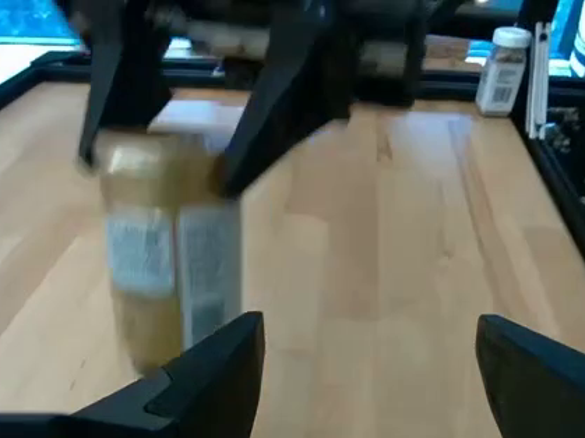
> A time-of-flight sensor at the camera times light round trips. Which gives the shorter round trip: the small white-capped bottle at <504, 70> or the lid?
the lid
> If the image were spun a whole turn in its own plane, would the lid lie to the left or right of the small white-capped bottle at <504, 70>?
left
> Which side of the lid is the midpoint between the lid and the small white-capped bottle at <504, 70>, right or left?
right
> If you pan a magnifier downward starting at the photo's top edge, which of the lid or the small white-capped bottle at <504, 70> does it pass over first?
the small white-capped bottle
